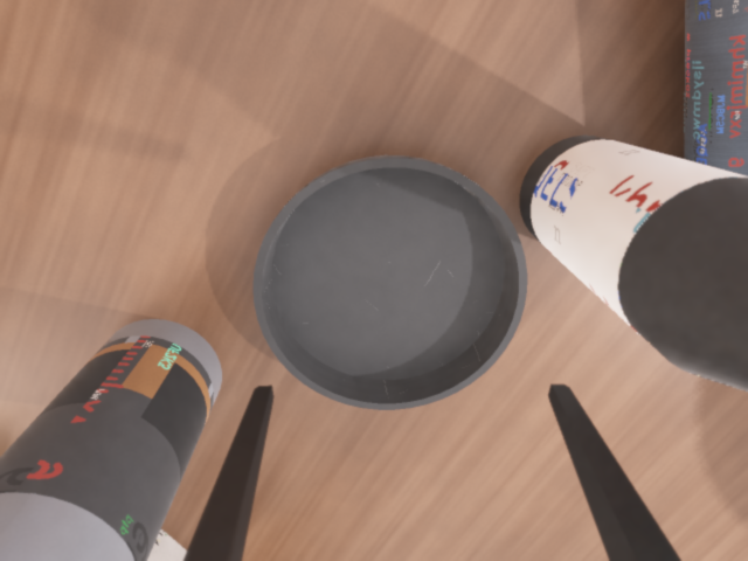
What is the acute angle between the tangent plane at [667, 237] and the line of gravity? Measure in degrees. 0
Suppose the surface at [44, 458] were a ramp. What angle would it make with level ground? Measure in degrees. 90
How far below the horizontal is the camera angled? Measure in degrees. 67
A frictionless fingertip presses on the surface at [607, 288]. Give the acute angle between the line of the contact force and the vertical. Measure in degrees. 90
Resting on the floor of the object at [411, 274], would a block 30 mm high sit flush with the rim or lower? No
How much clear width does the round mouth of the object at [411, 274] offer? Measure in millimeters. 99
